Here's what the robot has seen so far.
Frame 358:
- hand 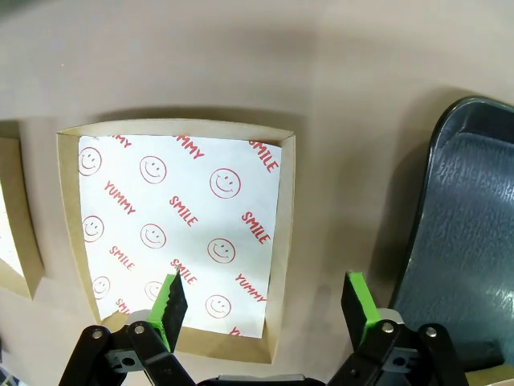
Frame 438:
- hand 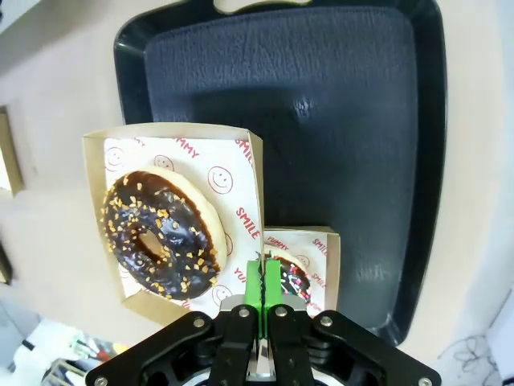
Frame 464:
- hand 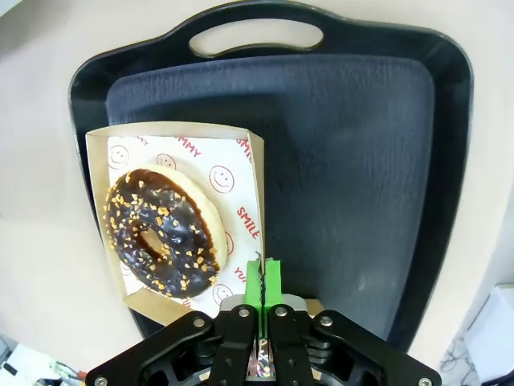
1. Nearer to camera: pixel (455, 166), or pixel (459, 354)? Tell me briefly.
Pixel (455, 166) is the nearer one.
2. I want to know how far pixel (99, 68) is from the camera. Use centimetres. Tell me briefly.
It's about 17.6 cm away.
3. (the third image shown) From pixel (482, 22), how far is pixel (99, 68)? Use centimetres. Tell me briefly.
28.8 cm or so.
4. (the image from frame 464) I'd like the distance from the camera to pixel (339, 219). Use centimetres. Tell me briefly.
About 22.0 cm.
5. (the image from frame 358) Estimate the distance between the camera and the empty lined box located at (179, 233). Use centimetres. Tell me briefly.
I'd say 17.3 cm.
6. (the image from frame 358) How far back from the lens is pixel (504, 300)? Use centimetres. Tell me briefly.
About 16.3 cm.
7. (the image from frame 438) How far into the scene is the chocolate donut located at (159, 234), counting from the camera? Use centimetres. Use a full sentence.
The camera is 15.4 cm from the chocolate donut located at (159, 234).
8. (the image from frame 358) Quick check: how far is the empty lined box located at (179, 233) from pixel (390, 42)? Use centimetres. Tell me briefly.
Approximately 16.2 cm.
